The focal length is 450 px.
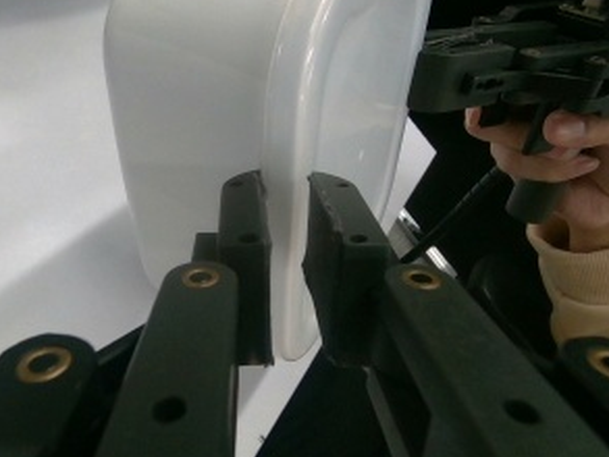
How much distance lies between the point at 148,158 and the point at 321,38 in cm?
7.0

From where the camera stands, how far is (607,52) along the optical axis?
188 mm

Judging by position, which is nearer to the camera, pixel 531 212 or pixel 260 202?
pixel 260 202

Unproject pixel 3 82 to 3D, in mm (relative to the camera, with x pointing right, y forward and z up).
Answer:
(-146, 200, 71)

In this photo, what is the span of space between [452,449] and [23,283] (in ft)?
0.577

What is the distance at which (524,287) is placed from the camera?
17.77 inches

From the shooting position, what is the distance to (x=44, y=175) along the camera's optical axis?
19.7 centimetres

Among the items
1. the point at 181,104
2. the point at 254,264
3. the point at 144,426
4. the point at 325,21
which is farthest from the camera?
the point at 181,104

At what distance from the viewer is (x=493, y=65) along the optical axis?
0.182 m

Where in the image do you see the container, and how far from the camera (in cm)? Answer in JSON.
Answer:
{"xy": [210, 98], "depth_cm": 11.8}

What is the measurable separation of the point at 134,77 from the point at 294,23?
0.182 ft

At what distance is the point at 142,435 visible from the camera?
44 mm

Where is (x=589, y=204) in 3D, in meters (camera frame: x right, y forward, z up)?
(0.155, 0.264, 0.013)

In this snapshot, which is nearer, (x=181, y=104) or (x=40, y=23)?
(x=181, y=104)

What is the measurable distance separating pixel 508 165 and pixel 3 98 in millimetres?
256

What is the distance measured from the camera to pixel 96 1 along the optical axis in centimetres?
26.5

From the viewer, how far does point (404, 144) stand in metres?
0.479

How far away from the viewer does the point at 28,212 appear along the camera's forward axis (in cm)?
18.4
